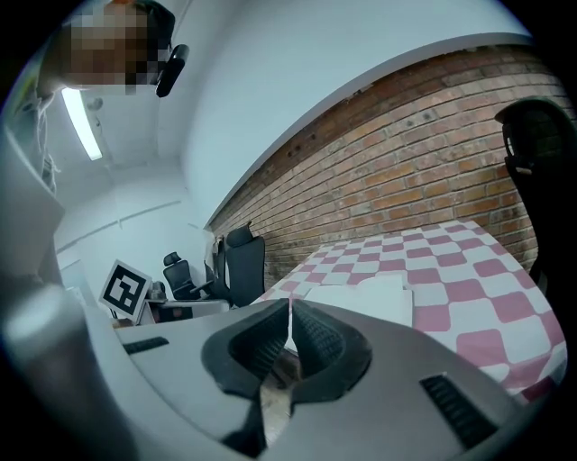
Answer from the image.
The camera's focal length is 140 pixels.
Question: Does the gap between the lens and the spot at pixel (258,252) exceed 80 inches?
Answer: No.

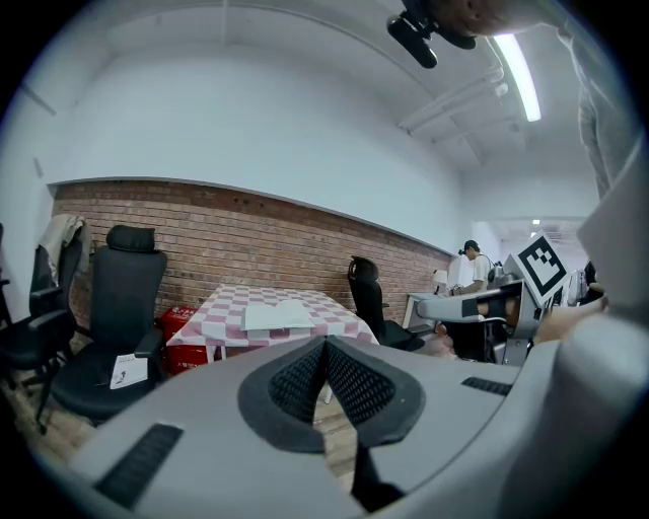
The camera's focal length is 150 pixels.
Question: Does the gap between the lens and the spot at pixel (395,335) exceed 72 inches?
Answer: No.

